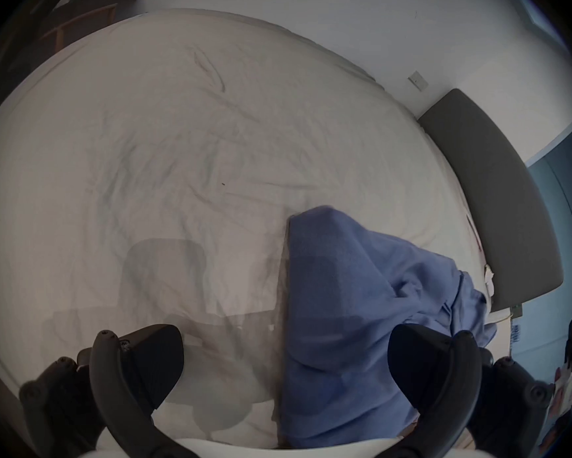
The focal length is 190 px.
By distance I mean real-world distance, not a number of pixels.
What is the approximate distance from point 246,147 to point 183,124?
6.2 cm

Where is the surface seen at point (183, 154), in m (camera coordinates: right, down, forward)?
(-0.078, -0.057, 0.123)

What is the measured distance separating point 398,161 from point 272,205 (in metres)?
0.313

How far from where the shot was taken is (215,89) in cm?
17.1

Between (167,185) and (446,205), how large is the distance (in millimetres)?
628

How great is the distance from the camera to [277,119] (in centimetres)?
18.9

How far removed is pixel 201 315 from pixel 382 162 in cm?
31.2

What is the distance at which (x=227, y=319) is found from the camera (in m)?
0.095

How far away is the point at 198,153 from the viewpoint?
129mm

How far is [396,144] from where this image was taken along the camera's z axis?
0.366 m

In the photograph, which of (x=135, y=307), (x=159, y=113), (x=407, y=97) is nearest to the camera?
(x=135, y=307)

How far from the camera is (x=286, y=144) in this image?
0.580 ft

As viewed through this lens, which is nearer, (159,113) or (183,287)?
(183,287)

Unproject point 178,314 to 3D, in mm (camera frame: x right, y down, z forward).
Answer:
(-59, 46, 85)

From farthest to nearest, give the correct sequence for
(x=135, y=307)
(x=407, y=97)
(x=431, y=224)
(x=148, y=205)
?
(x=407, y=97) → (x=431, y=224) → (x=148, y=205) → (x=135, y=307)

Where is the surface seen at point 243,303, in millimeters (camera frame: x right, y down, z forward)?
(-25, 44, 103)

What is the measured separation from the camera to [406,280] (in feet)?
0.568

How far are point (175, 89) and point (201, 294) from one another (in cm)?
21.2

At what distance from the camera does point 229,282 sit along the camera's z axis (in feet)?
0.343

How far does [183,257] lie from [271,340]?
0.238 feet

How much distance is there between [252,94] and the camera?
19.4 centimetres

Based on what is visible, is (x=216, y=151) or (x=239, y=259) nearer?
(x=239, y=259)

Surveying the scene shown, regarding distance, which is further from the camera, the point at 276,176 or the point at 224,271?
the point at 276,176
